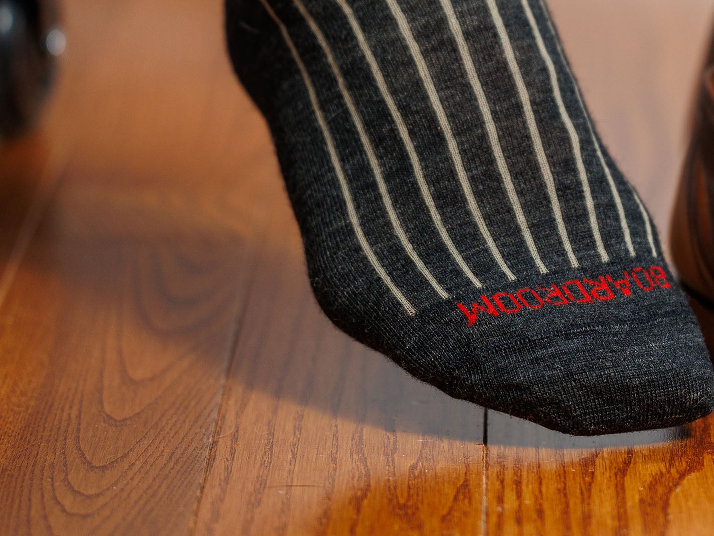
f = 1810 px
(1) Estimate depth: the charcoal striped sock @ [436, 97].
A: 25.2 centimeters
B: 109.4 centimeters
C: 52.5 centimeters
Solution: C
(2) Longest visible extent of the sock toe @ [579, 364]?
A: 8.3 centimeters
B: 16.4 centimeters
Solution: A
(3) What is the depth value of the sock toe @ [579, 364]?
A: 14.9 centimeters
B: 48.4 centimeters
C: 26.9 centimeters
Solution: B
